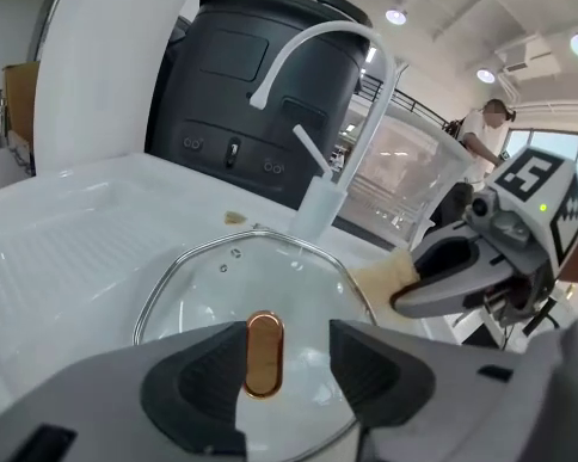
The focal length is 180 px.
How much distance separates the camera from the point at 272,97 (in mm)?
395

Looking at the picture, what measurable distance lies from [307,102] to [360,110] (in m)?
5.618

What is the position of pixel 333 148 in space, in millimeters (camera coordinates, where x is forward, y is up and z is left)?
(517, 254, -139)

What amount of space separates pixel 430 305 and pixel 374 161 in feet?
2.243

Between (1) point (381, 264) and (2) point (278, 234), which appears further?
(2) point (278, 234)

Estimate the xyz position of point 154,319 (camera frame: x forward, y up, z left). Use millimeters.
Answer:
(223, -138, 208)

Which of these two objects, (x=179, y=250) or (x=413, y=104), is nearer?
(x=179, y=250)

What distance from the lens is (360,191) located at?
2.429ft

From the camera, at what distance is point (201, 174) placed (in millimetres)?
346

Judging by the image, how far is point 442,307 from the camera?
11.2 centimetres

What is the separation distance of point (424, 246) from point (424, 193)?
650 millimetres

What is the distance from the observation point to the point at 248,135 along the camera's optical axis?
437 mm

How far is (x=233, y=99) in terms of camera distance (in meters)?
0.389

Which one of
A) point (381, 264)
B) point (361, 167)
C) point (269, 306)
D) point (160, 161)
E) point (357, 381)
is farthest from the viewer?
point (361, 167)

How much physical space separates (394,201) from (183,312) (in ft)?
2.672

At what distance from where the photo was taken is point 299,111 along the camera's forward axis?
1.380 feet

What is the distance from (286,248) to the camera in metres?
0.276

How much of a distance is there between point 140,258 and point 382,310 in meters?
0.312

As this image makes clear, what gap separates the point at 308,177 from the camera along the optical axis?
507 millimetres

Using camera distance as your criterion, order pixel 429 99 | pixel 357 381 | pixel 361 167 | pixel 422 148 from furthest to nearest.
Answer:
pixel 429 99, pixel 361 167, pixel 422 148, pixel 357 381

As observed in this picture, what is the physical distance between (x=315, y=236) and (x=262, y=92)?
0.271 m

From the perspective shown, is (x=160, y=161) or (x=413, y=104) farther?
(x=413, y=104)

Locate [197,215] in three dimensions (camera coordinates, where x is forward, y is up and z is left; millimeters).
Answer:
(293, 27, 160)
